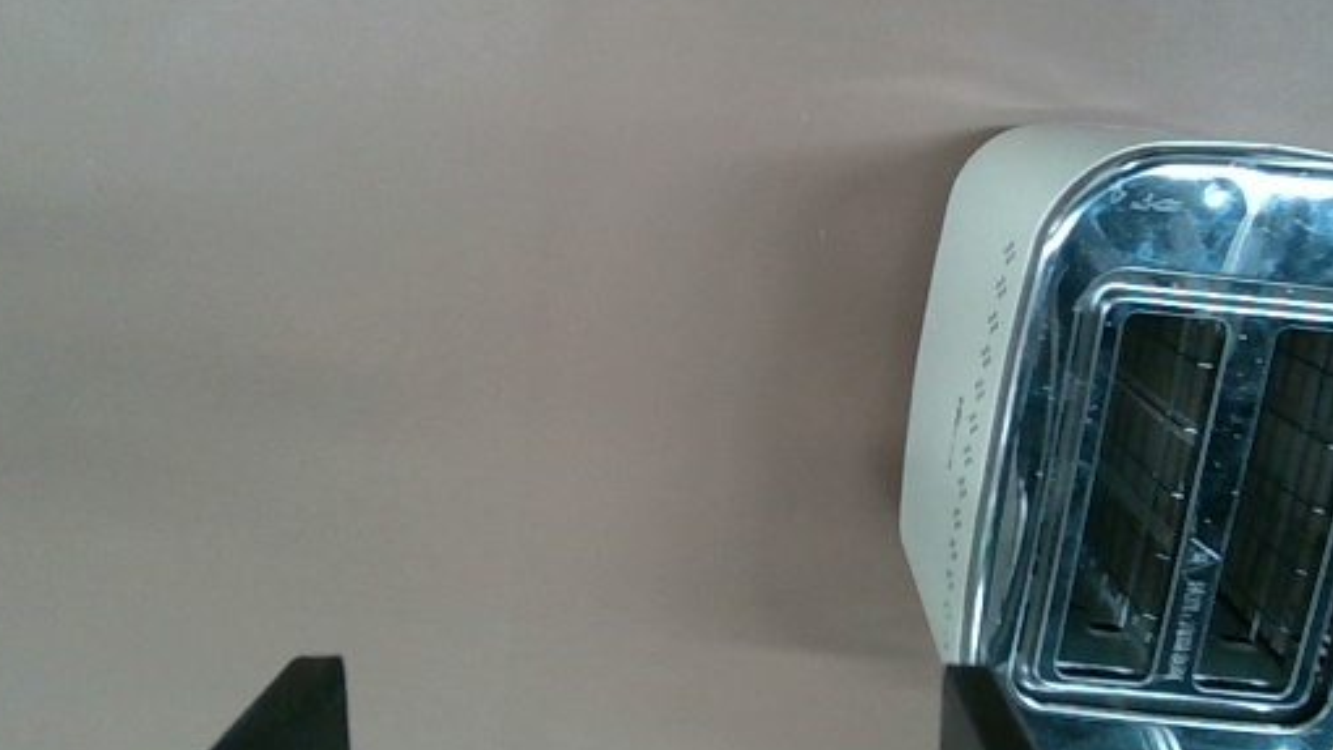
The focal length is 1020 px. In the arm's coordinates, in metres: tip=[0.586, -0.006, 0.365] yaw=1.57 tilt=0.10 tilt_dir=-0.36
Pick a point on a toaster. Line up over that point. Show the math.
Toaster: pixel (1198, 471)
Going straight down, the gripper lands at: (716, 287)
Error right in the picture: about 0.174 m
Error up in the picture: about -0.036 m
Picture right, in the arm's axes = (cos(yaw), sin(yaw)) = (cos(1.57), sin(1.57)) = (0.001, 1.000)
Picture up, in the arm's axes = (-sin(yaw), cos(yaw)) = (-1.000, 0.001)
Move = error right * picture right + error up * picture up = 0.174 * (0.001, 1.000) + (-0.036) * (-1.000, 0.001) = (0.036, 0.174) m
Target = tip + move = (0.586, -0.006) + (0.036, 0.174) = (0.622, 0.168) m
Distance to move = sqrt(0.036^2 + 0.174^2) = 0.178 m
Already lined up (within 0.02 m)? 0.178 >= 0.02, so no
